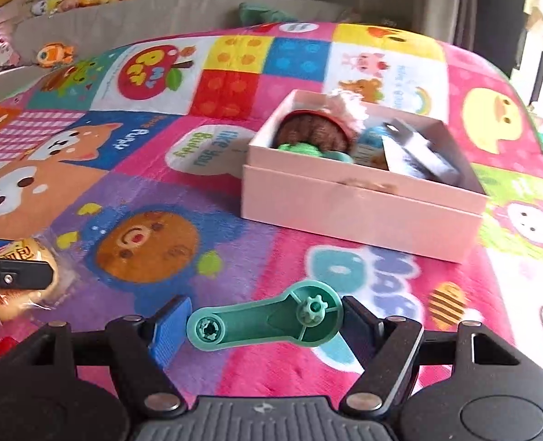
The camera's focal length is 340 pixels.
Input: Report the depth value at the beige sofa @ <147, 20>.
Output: 46.2in
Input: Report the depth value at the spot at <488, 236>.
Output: 12.0in
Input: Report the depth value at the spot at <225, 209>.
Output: 12.1in
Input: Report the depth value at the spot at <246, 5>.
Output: 40.2in
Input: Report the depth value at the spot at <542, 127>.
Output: 81.7in
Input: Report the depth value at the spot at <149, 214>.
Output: 11.5in
